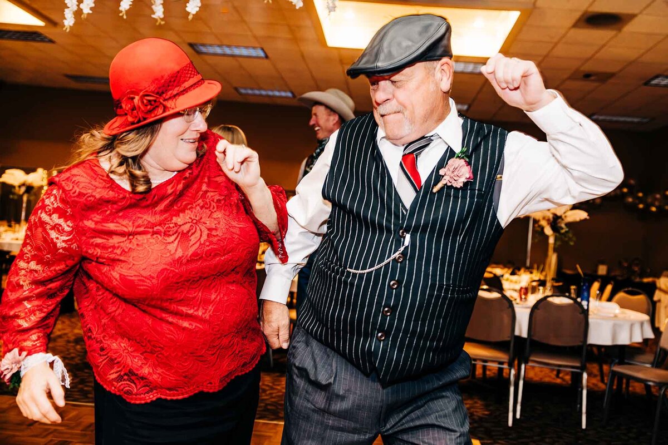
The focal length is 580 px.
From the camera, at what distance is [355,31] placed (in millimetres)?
7145

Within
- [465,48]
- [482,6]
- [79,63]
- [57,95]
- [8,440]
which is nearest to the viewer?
[8,440]

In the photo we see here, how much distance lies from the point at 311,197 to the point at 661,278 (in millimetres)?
9093

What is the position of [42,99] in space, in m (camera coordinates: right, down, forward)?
(-5.93, -2.50, 11.85)

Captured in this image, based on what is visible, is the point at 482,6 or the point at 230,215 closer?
the point at 230,215

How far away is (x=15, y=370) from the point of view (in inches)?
56.2

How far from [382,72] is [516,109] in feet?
31.5

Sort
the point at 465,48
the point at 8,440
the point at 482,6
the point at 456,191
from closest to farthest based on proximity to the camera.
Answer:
the point at 456,191 < the point at 8,440 < the point at 482,6 < the point at 465,48

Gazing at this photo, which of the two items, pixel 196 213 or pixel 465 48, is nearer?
pixel 196 213

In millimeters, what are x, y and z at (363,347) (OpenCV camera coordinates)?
(77, 323, 1497)

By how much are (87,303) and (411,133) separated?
0.97m

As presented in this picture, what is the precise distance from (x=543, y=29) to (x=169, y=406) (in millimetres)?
5819

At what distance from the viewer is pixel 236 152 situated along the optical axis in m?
1.57

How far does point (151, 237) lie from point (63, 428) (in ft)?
8.12

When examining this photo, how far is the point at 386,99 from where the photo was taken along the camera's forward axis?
1518 millimetres

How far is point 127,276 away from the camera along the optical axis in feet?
4.76

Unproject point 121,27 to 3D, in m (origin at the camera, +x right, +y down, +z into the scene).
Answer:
(-2.60, -2.39, 7.14)

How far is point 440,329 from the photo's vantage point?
4.92ft

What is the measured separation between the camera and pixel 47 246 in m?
1.42

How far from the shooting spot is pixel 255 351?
171 centimetres

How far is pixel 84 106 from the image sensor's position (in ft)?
39.0

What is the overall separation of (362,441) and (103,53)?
27.5ft
